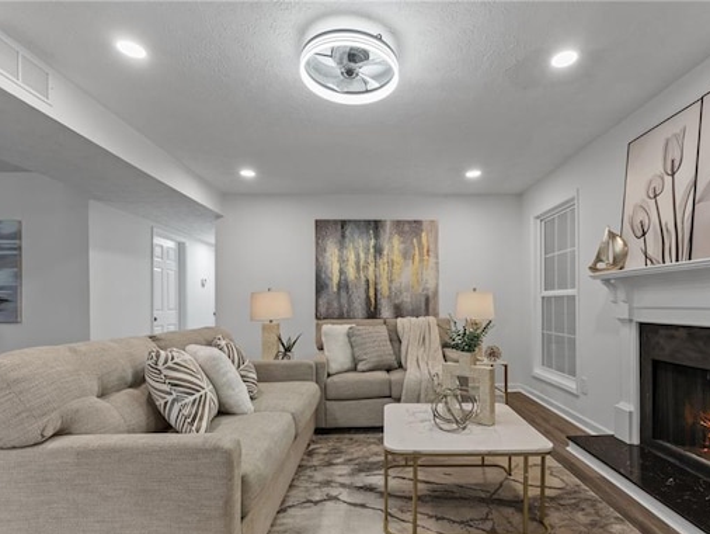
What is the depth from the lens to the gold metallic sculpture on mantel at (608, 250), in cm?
299.7
